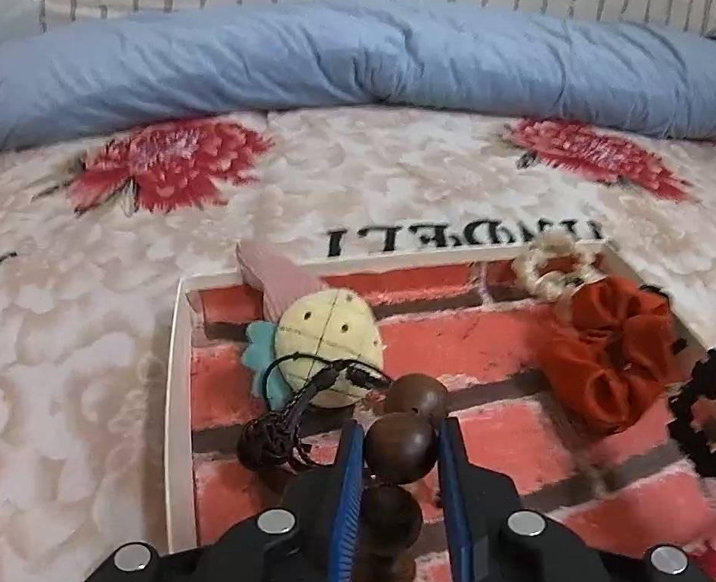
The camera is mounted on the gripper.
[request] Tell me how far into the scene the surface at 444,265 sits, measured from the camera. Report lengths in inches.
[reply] about 13.0 inches
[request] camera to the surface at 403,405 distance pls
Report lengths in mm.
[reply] about 131 millimeters
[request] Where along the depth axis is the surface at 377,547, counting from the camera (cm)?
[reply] about 11.1 centimeters
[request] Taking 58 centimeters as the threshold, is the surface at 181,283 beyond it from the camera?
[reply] nope
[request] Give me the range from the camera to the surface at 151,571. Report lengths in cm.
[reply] about 5.9 centimeters
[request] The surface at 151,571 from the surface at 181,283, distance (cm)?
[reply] about 24.4 centimeters
